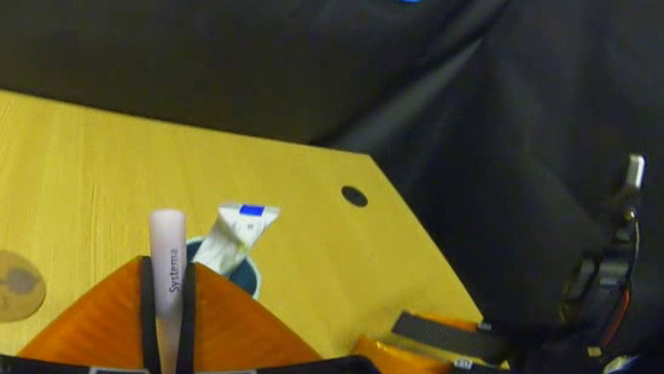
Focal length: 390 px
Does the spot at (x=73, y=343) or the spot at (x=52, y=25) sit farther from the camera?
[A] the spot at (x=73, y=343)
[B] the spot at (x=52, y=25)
[B] the spot at (x=52, y=25)
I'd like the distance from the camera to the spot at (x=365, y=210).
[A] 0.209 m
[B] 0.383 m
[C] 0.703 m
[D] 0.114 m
[C] 0.703 m
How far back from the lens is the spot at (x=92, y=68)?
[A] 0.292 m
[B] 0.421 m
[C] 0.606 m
[B] 0.421 m
